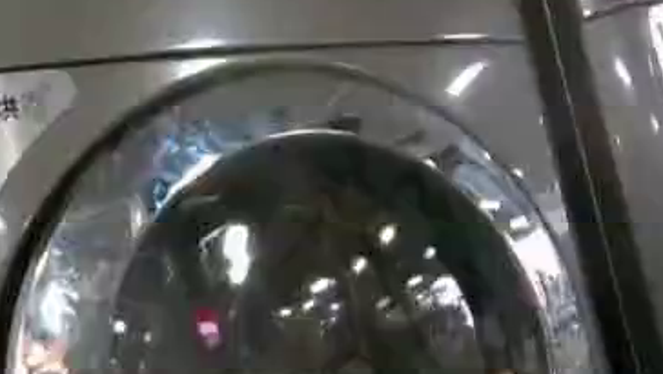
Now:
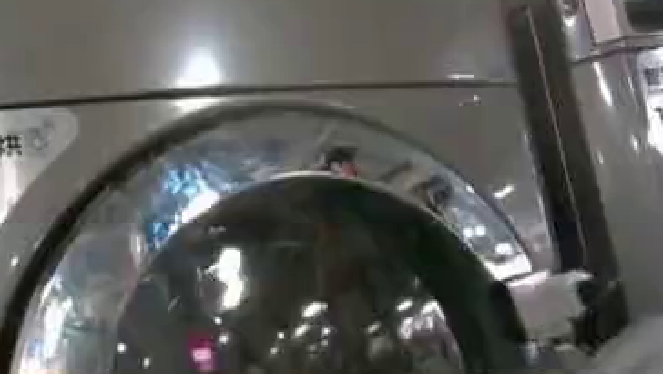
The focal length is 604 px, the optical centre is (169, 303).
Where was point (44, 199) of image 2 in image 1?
[42, 162]
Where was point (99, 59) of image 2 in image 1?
[96, 20]
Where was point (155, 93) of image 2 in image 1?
[154, 54]
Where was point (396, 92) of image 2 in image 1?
[401, 50]
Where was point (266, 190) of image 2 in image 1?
[268, 149]
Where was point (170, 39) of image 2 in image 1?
out of view
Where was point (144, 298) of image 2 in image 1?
[148, 263]
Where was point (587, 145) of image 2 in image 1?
[599, 104]
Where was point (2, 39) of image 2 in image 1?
out of view
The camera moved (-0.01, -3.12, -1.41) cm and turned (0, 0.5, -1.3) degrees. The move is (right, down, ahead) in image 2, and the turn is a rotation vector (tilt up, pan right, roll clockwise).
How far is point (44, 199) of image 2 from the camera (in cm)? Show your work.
Match in image 1: (42, 162)
Lens distortion: small
Corrected for the turn = (42, 162) rotated by (0, -0.5, 1.3) degrees = (40, 159)
Disparity in y = 159 - 199 = -40 px
Pixels from centre = 159 - 303 = -144 px
Depth = (focal length * move down - pixels from centre * move ahead) / disparity = (604 * (-3.12) - (-144) * (-1.41)) / (-40) = (-1884.48 - 203.04) / (-40) = -2087.52 / (-40) = 52.2 cm
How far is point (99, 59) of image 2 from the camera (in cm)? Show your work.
Match in image 1: (96, 20)
Lens distortion: small
Corrected for the turn = (96, 20) rotated by (0, -0.5, 1.3) degrees = (97, 18)
Disparity in y = 18 - 59 = -41 px
Pixels from centre = 18 - 303 = -285 px
Depth = (focal length * move down - pixels from centre * move ahead) / disparity = (604 * (-3.12) - (-285) * (-1.41)) / (-41) = (-1884.48 - 401.85) / (-41) = -2286.33 / (-41) = 55.8 cm
